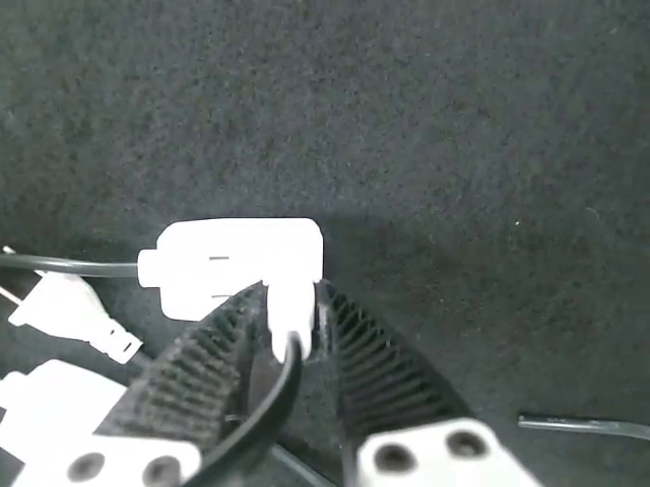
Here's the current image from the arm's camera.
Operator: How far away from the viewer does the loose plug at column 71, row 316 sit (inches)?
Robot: 6.2 inches
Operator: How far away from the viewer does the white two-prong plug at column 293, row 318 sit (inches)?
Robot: 4.8 inches
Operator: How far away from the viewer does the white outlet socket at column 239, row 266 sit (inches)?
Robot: 5.5 inches
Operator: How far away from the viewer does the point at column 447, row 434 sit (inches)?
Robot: 3.1 inches
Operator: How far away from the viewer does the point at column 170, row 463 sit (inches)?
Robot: 2.9 inches
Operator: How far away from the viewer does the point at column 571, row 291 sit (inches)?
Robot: 6.5 inches
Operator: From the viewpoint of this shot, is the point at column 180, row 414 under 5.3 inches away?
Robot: Yep
